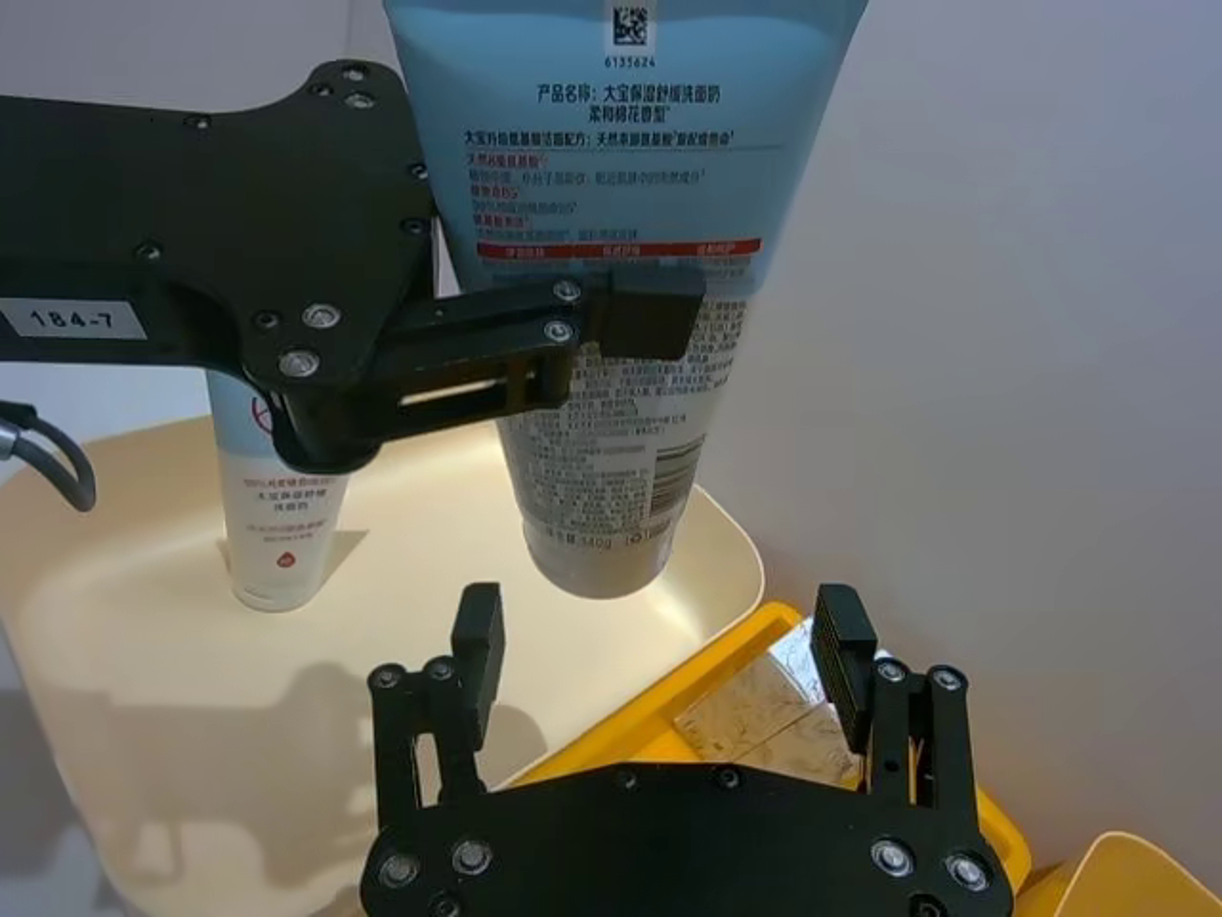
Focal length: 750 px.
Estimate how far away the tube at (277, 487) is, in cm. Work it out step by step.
Real span ≈ 5.7 cm
Endpoints: (222, 494), (345, 479)
Span in the image = √((345 − 222)² + (494 − 479)²) = 124 px
Depth = focal length × real span ÷ span in the image = 750 × 5.7 ÷ 124 = 34.5 cm
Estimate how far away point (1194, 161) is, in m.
0.272
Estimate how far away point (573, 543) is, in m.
0.188
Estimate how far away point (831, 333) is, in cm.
39.3
